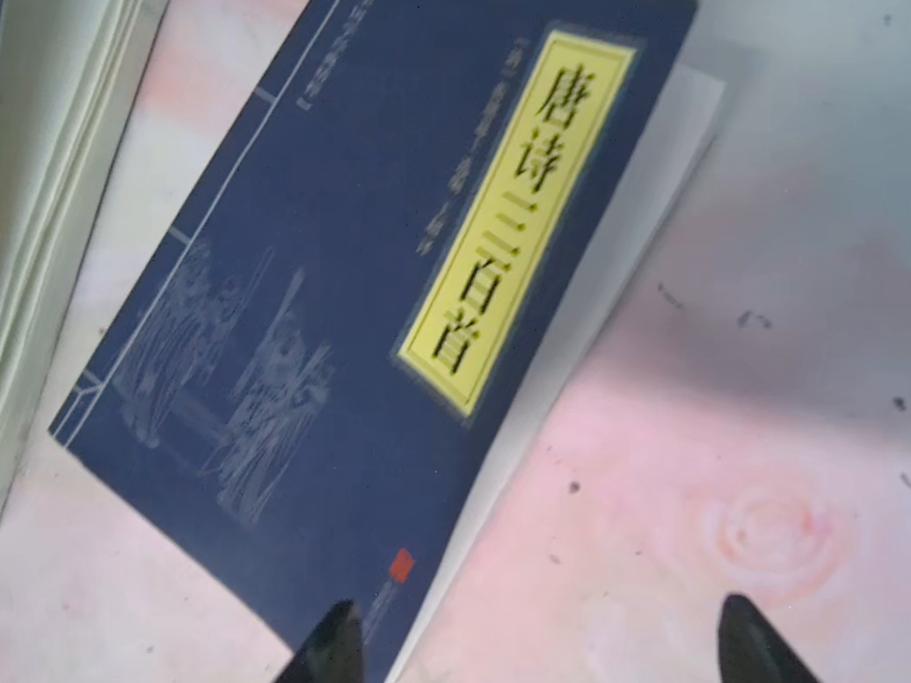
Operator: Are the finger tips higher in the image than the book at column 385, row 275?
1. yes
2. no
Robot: 2
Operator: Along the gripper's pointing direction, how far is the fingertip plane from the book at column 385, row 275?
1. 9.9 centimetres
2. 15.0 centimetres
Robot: 1
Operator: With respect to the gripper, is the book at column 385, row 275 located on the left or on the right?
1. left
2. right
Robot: 1
